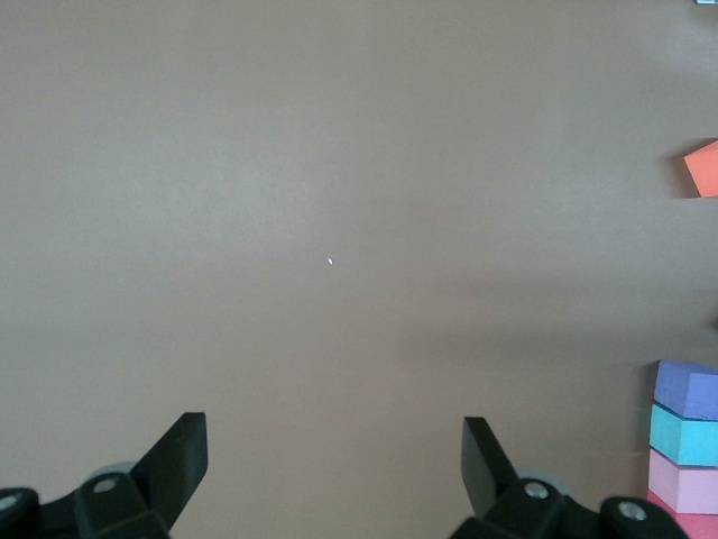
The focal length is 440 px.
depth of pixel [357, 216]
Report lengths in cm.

60.5

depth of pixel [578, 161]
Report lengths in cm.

59.3

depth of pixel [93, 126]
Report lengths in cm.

59.7

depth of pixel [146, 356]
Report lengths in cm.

63.0

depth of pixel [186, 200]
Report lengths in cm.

60.6

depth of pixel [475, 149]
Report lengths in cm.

59.3

